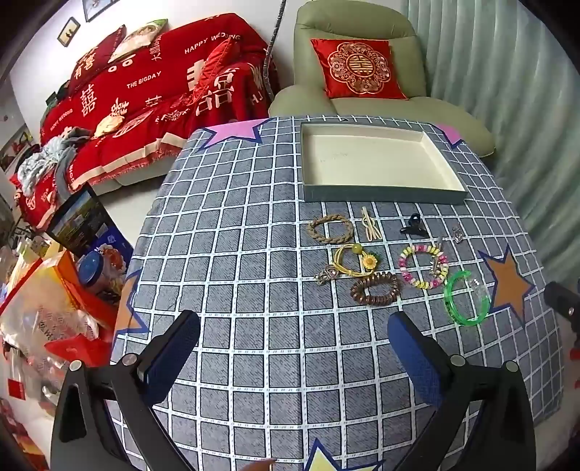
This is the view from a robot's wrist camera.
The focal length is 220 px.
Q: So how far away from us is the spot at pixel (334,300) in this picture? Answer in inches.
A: 10 in
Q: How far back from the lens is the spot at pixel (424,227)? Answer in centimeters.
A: 29 cm
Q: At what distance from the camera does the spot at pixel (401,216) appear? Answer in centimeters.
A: 31 cm
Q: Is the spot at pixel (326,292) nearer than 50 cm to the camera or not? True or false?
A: True
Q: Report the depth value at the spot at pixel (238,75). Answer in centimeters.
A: 66 cm
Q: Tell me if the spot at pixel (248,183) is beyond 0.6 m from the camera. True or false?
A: False
